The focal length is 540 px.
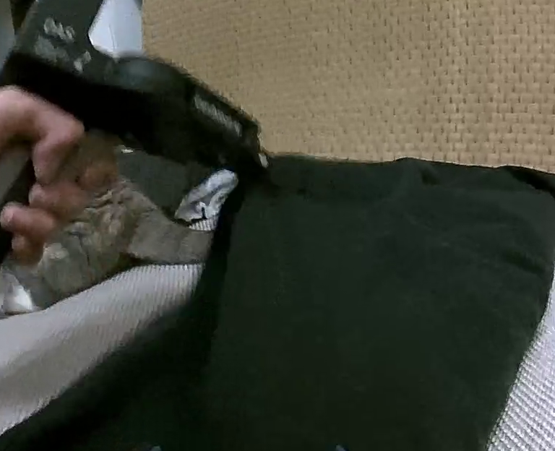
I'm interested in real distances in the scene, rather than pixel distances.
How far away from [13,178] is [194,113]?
8.9cm

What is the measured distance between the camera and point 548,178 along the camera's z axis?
1.373 ft

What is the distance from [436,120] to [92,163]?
47.3cm

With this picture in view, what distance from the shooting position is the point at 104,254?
1.670ft

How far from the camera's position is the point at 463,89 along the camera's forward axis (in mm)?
601

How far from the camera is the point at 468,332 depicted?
0.808ft

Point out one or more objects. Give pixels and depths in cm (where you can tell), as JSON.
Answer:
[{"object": "black garment", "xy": [362, 311]}, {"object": "woven tan headboard", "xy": [499, 37], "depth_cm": 57.1}]

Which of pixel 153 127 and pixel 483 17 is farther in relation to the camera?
pixel 483 17

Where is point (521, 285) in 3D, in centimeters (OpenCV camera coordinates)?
(14.7, 3.1, 30.0)

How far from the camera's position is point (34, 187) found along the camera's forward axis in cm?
23.5

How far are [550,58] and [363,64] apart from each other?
9.28 inches

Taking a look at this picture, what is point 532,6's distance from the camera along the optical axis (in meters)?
0.544

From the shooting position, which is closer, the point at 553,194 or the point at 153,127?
the point at 153,127

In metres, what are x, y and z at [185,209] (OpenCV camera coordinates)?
(-0.118, -0.021, 0.687)

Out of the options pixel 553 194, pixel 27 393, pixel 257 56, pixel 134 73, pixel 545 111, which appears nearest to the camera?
pixel 134 73

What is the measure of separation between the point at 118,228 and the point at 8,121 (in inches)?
12.09

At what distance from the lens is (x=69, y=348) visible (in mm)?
380

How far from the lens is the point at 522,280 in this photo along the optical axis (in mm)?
304
